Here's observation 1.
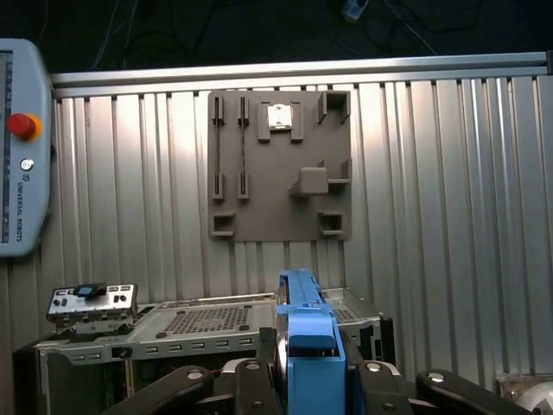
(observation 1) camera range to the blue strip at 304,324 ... 12.5 cm
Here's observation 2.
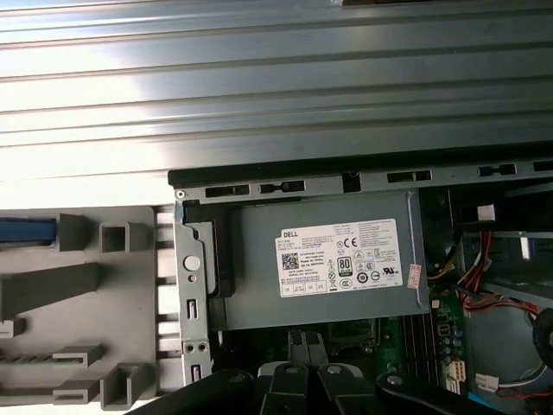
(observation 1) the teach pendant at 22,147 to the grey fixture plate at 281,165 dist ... 35.1 cm
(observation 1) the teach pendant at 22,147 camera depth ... 45.4 cm
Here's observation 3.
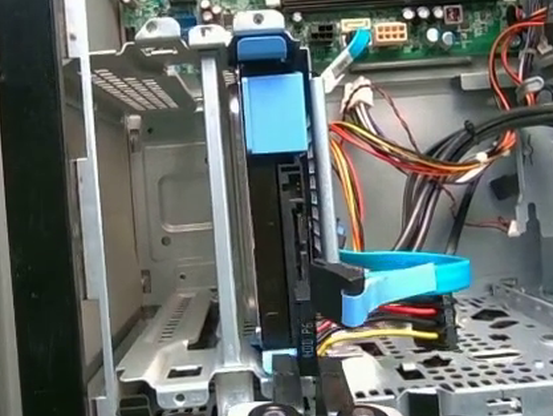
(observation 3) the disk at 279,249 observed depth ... 18.3 cm
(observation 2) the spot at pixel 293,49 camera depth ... 38.4 cm
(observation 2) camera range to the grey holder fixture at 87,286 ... 35.0 cm
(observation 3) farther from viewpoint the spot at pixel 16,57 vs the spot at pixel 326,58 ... the spot at pixel 326,58
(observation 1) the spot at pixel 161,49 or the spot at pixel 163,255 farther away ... the spot at pixel 161,49
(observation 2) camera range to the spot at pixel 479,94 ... 38.0 cm
